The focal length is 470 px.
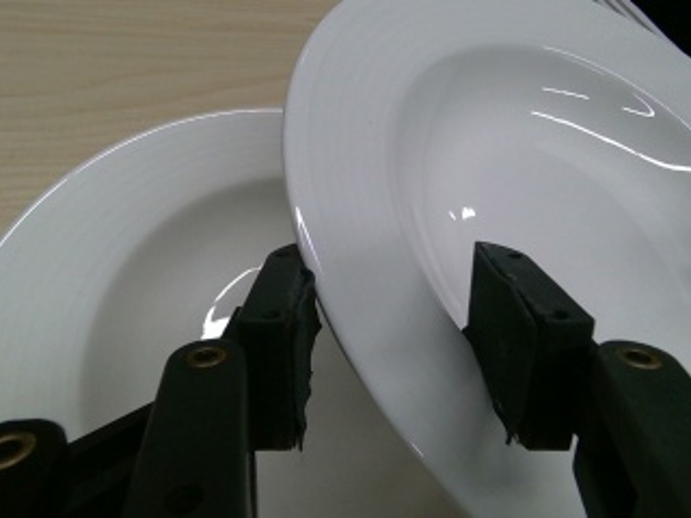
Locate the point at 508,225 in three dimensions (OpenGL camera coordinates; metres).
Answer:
(0.057, 0.012, -0.164)

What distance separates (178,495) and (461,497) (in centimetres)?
5.1

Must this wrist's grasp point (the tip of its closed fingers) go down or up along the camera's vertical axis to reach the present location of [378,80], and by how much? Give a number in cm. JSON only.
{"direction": "up", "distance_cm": 5.8}

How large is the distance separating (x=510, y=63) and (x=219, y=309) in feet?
0.469

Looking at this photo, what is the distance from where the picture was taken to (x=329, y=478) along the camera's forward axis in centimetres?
16.2

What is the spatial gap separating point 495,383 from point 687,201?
152 millimetres

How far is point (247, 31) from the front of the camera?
0.294 m

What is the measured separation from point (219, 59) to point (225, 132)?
11.3 centimetres

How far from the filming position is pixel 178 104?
0.243 metres

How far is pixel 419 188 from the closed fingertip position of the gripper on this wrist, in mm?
43

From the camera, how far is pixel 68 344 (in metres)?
0.132

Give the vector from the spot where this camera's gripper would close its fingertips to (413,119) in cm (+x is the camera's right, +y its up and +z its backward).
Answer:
(0.9, 5.1, -3.2)

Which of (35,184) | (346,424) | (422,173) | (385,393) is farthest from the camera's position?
(35,184)

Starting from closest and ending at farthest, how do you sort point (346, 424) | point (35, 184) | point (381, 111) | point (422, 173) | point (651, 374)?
point (651, 374), point (381, 111), point (422, 173), point (346, 424), point (35, 184)

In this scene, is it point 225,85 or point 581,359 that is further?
point 225,85

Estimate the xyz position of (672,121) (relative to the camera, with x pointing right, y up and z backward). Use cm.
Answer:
(13.1, 5.5, -18.4)

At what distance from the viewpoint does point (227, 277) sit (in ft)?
0.605

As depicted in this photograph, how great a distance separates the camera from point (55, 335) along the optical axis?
131 millimetres

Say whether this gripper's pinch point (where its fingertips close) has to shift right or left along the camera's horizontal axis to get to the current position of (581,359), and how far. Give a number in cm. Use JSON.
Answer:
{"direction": "right", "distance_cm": 2.5}

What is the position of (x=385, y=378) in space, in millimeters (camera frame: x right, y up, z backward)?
(8, -23, -88)

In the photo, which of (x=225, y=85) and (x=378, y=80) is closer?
(x=378, y=80)

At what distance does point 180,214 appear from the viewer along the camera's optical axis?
168 mm

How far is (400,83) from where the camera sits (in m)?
0.139

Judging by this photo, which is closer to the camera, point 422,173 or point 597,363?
point 597,363

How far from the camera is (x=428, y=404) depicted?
0.286 feet

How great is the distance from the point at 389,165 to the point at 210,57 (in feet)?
0.649

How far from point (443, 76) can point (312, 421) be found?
0.428ft
